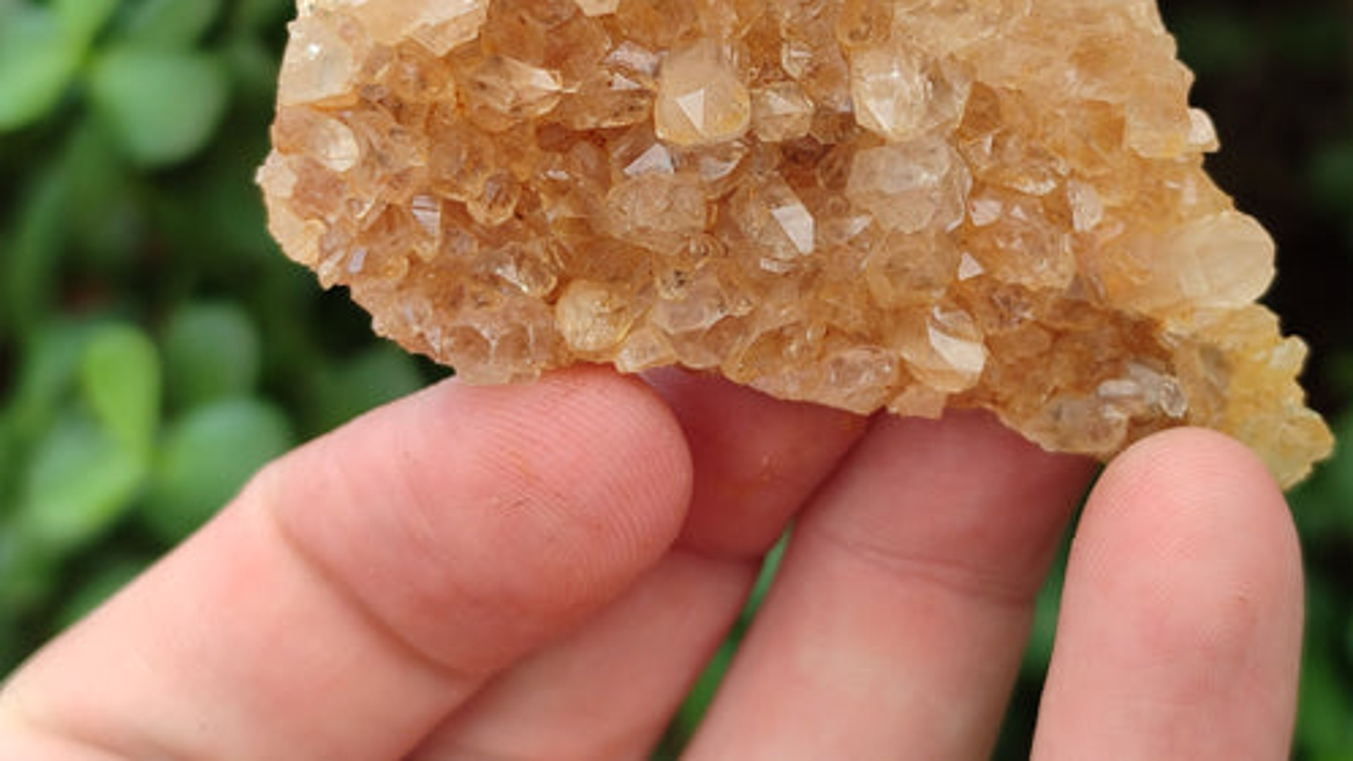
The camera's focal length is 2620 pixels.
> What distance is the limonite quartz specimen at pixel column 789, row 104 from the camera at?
~18.3 centimeters.
